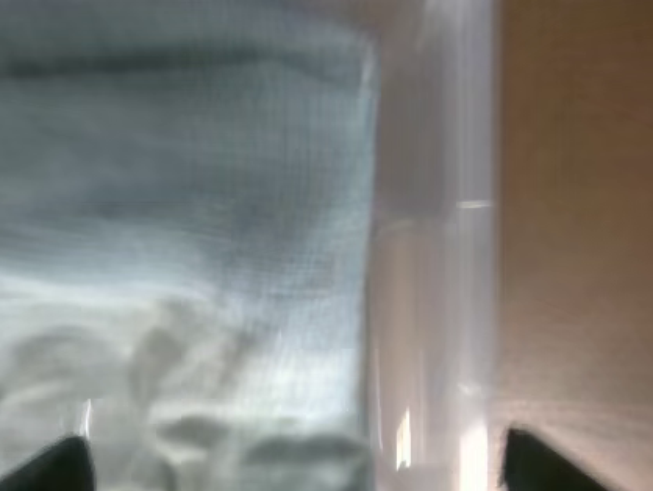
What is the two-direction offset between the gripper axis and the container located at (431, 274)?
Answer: It's 8.0 centimetres right and 3.7 centimetres down in the gripper's frame.
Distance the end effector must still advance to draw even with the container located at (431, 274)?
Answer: Still 16.9 centimetres.
